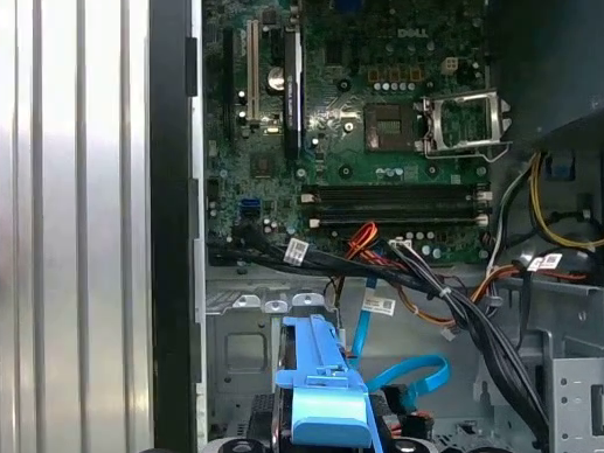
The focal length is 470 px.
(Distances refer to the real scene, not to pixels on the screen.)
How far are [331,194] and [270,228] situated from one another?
0.192 feet

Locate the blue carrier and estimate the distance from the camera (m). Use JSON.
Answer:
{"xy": [324, 391], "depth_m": 0.119}

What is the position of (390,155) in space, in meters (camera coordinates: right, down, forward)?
(0.077, -0.061, 0.406)

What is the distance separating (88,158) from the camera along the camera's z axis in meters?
0.41

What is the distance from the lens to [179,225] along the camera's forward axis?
23.8 centimetres

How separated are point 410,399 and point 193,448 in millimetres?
115

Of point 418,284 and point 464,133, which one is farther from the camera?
point 464,133

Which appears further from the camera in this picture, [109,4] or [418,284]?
[109,4]

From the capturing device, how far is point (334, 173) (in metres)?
0.40

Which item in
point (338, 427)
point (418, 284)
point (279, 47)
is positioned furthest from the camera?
point (279, 47)

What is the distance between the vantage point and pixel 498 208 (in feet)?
1.36

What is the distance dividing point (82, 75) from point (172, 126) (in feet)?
0.77

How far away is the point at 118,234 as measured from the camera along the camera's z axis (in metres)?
0.41

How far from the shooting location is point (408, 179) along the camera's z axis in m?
0.41

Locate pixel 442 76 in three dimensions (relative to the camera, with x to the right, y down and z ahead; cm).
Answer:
(12.2, -13.1, 41.1)

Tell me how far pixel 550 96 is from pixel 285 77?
187 mm

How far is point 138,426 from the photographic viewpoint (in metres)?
0.40

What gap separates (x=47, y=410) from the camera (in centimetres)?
39.9

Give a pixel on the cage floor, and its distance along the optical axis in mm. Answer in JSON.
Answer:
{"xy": [236, 356], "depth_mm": 405}
